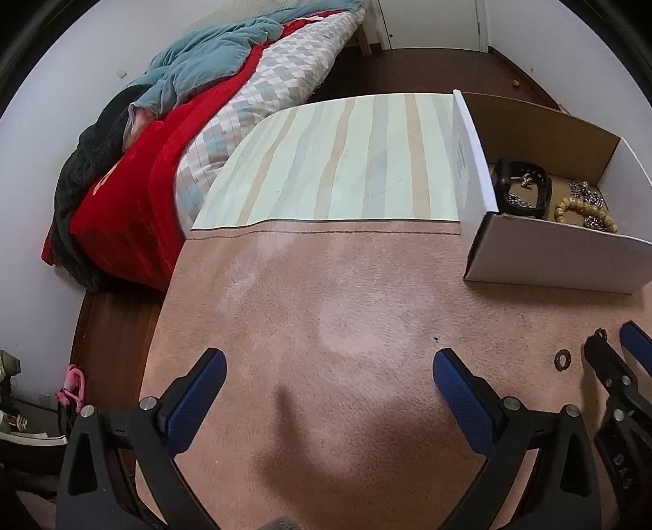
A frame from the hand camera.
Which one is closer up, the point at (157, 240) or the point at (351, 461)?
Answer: The point at (351, 461)
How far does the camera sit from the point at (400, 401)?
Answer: Approx. 12.6 centimeters
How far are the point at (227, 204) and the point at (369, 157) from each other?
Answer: Approx. 15.4 centimeters
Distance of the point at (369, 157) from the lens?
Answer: Approx. 22.3 centimeters
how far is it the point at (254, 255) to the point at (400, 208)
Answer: Approx. 12.6 centimeters
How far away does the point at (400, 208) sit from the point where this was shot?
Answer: Approx. 18.6 centimeters
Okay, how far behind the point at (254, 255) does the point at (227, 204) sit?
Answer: Approx. 4.5 centimeters
